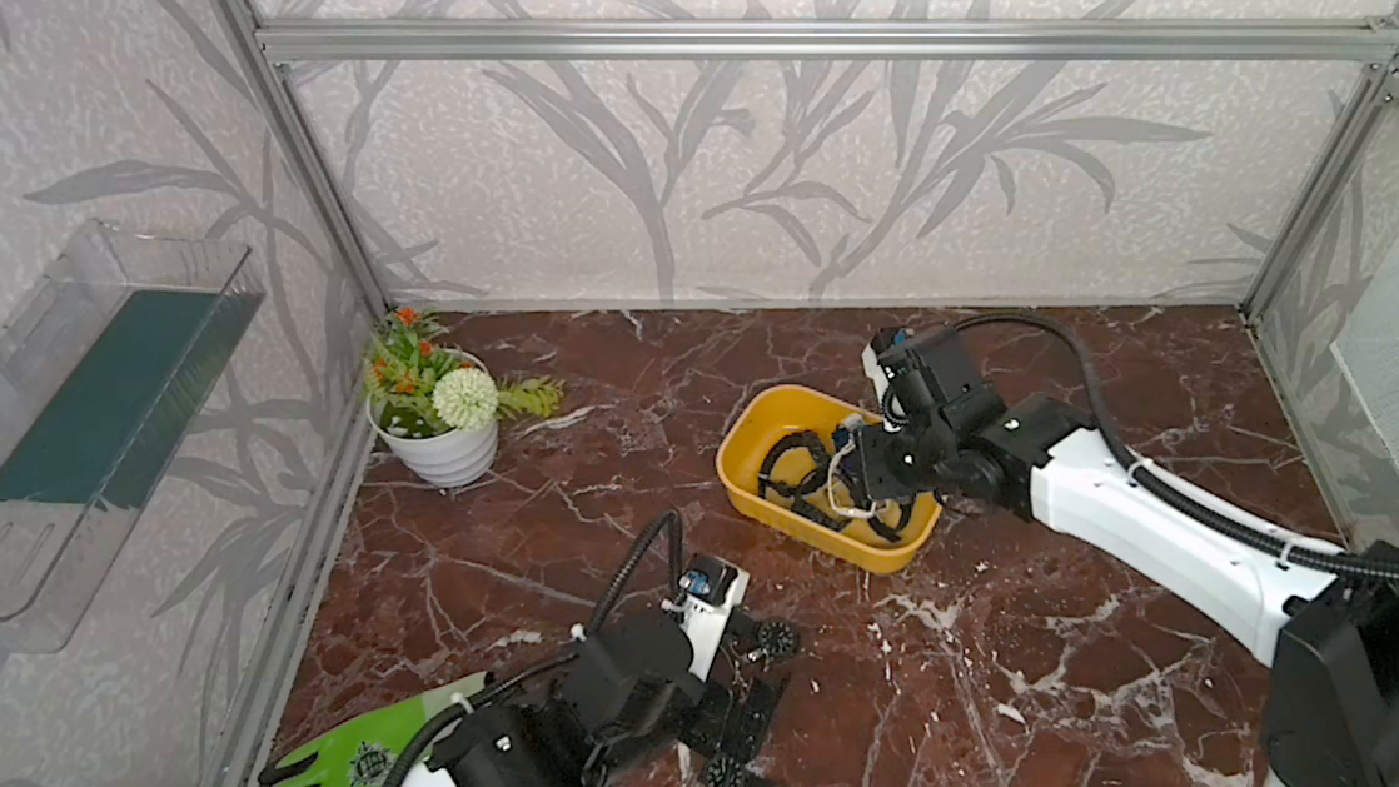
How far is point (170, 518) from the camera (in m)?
0.863
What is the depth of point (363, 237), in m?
1.169
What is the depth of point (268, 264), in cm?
102.8
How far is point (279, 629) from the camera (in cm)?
99.2
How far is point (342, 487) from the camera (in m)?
1.079
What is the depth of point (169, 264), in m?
0.876
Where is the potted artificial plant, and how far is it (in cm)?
(436, 409), 94.0 cm
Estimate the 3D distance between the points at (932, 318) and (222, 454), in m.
0.843
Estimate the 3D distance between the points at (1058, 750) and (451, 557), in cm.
65.1
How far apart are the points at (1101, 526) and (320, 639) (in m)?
0.780
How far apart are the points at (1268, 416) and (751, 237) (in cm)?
67.8
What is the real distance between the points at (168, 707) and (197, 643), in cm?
6.2
